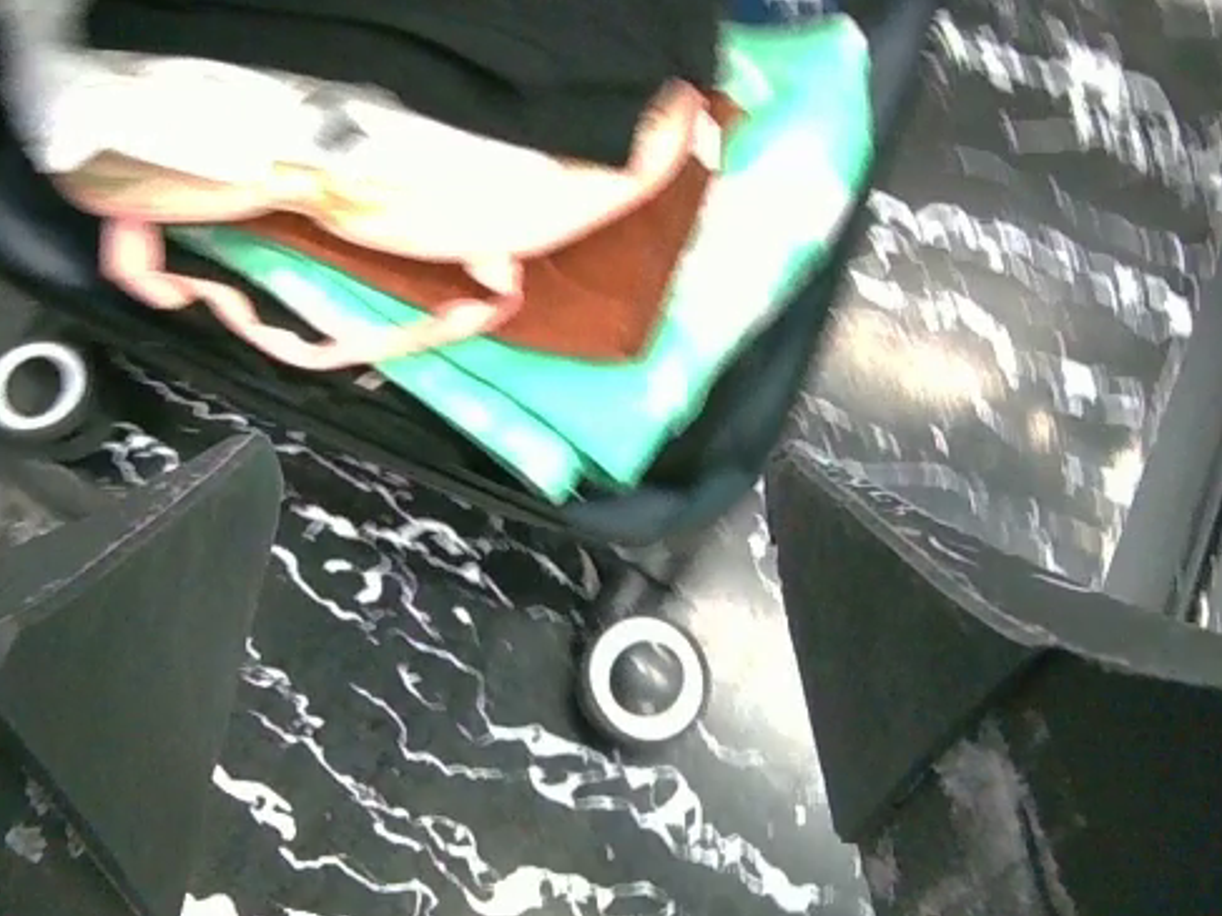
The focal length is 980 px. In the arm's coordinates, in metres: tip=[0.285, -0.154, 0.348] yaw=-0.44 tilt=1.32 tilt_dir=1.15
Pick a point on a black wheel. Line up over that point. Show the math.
Black wheel: pixel (641, 681)
Spot straight below the gripper: (576, 689)
Gap right in the image ≈ 0.028 m
Gap up in the image ≈ 0.002 m
Image right, in the arm's axes = (cos(yaw), sin(yaw)) = (cos(-0.44), sin(-0.44)) = (0.905, -0.426)
Image up, in the arm's axes = (-sin(yaw), cos(yaw)) = (0.426, 0.905)
Move = gap right × image right + gap up × image up = 0.028 × (0.905, -0.426) + 0.002 × (0.426, 0.905) = (0.026, -0.010) m
Target = tip + move = (0.285, -0.154) + (0.026, -0.010) = (0.311, -0.164) m
Length of the move = √(0.026² + (-0.010)²) = 0.028 m
Lined up already (within 0.02 m)? 0.028 ≥ 0.02, so no
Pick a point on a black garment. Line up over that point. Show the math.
Black garment: pixel (523, 23)
Spot straight below the gripper: (576, 689)
Gap right in the image ≈ -0.017 m
Gap up in the image ≈ 0.259 m
Image right, in the arm's axes = (cos(yaw), sin(yaw)) = (cos(-0.44), sin(-0.44)) = (0.905, -0.426)
Image up, in the arm's axes = (-sin(yaw), cos(yaw)) = (0.426, 0.905)
Move = gap right × image right + gap up × image up = -0.017 × (0.905, -0.426) + 0.259 × (0.426, 0.905) = (0.095, 0.242) m
Target = tip + move = (0.285, -0.154) + (0.095, 0.242) = (0.380, 0.088) m
Length of the move = √(0.095² + 0.242²) = 0.260 m
Lined up already (within 0.02 m)? 0.260 ≥ 0.02, so no
